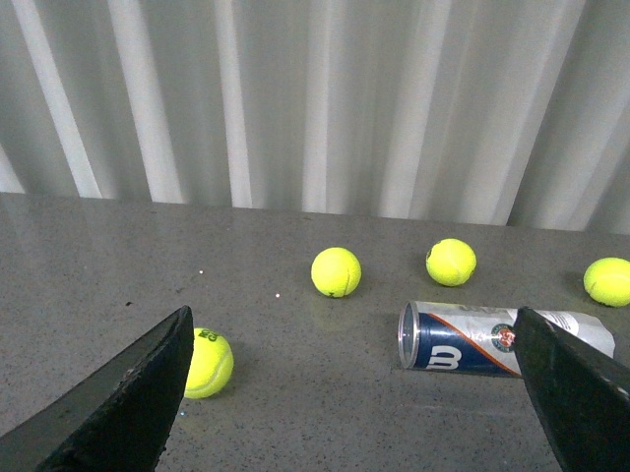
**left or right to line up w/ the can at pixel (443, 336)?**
Right

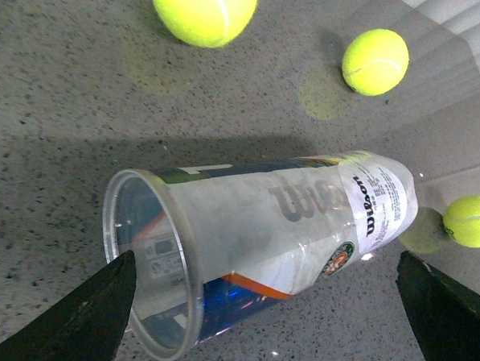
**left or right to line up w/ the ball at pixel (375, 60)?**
Right

